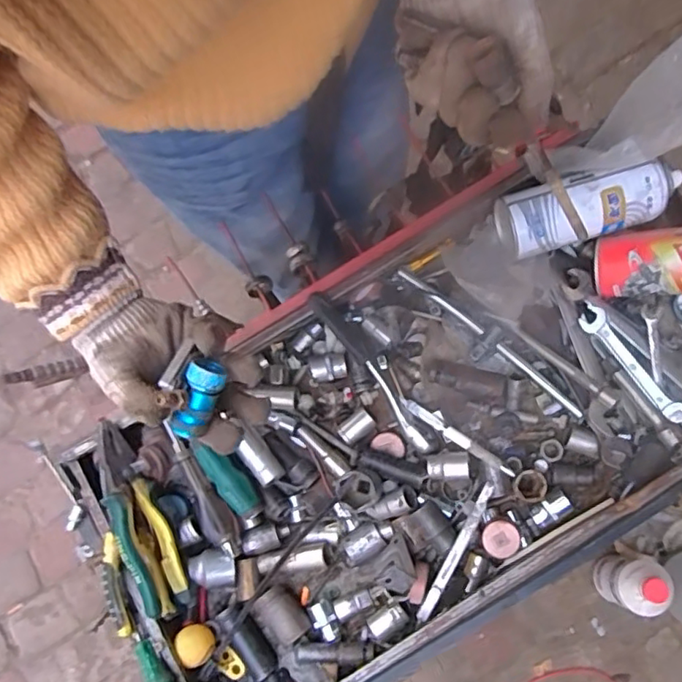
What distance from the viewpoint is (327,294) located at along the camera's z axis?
62.3 cm

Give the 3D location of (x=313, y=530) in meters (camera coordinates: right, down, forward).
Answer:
(-0.025, 0.195, 0.588)

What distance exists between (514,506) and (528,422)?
0.294ft

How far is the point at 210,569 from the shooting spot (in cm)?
58.1

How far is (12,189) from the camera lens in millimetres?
436

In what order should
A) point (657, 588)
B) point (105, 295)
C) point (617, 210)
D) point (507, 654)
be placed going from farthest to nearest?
point (507, 654)
point (657, 588)
point (617, 210)
point (105, 295)

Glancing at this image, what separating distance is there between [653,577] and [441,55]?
930mm

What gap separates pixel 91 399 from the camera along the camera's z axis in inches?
55.91

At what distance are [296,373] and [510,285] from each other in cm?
25.1

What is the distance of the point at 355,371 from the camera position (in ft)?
2.080

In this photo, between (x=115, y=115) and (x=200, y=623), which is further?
(x=200, y=623)

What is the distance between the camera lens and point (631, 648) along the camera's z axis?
42.61 inches

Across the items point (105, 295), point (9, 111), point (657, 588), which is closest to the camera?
point (9, 111)

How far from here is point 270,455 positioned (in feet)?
1.976

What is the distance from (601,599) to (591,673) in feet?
0.473

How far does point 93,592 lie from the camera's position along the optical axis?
129.9cm

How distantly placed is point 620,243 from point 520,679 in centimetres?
95.2

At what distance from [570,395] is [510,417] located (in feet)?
0.216

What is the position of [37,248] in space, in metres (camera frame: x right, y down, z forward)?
(-0.216, -0.064, 0.453)

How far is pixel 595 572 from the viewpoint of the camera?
3.544ft

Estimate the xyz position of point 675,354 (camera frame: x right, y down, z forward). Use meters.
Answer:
(0.358, 0.015, 0.583)

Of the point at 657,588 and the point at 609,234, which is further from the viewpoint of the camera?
the point at 657,588

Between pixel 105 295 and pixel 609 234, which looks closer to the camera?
pixel 105 295
